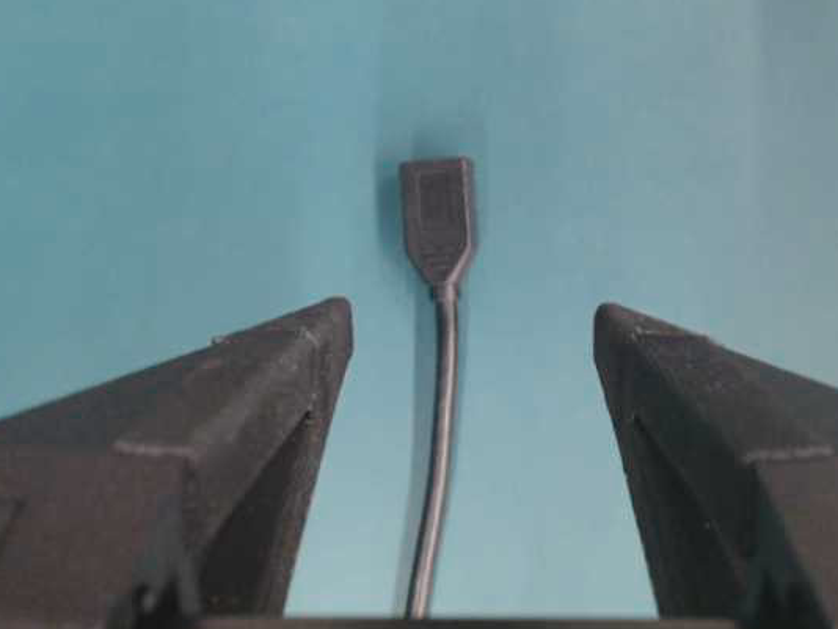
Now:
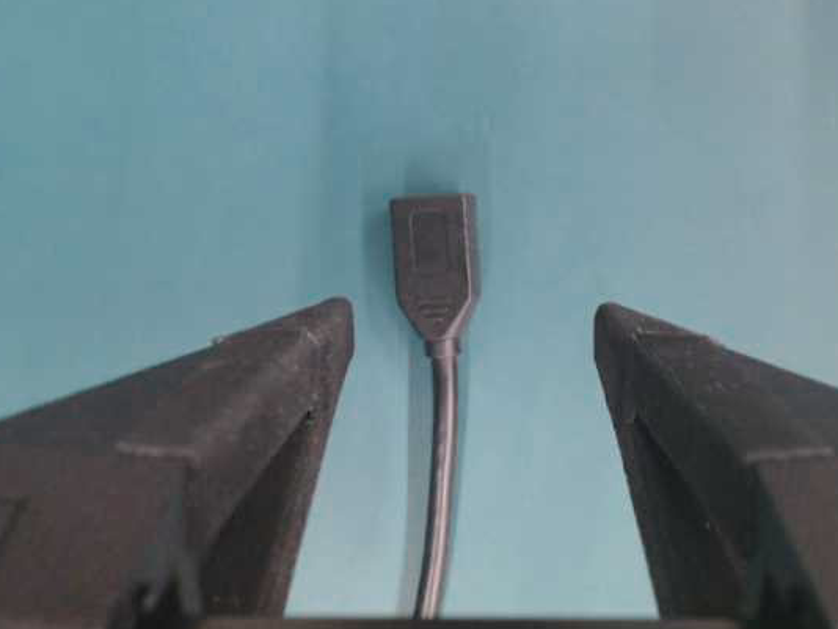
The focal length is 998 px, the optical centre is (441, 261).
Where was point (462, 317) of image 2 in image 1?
[462, 265]
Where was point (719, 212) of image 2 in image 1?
[690, 177]
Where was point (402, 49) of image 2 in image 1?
[413, 31]
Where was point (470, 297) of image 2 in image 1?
[469, 246]
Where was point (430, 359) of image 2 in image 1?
[434, 303]
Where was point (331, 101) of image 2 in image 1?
[350, 75]
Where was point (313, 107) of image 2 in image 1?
[333, 81]
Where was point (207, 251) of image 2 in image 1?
[239, 206]
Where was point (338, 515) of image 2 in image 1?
[349, 444]
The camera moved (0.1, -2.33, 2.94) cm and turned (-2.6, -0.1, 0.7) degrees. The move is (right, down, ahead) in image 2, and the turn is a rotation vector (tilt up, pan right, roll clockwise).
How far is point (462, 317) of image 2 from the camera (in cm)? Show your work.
In image 1: (462, 265)
Lens distortion: small
Corrected for the turn = (462, 265) rotated by (2.6, 0.1, -0.7) degrees = (464, 219)
Disparity in y = 219 - 317 = -98 px
Pixels from centre = 219 - 261 = -42 px
Depth = (focal length * move down - pixels from centre * move ahead) / disparity = (998 * (-2.33) - (-42) * 2.94) / (-98) = (-2325.34 - (-123.48)) / (-98) = -2201.86 / (-98) = 22.5 cm
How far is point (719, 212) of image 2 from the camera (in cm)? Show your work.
In image 1: (690, 177)
Lens distortion: small
Corrected for the turn = (690, 177) rotated by (2.6, 0.1, -0.7) degrees = (692, 128)
Disparity in y = 128 - 212 = -84 px
Pixels from centre = 128 - 261 = -133 px
Depth = (focal length * move down - pixels from centre * move ahead) / disparity = (998 * (-2.33) - (-133) * 2.94) / (-84) = (-2325.34 - (-391.02)) / (-84) = -1934.32 / (-84) = 23.0 cm
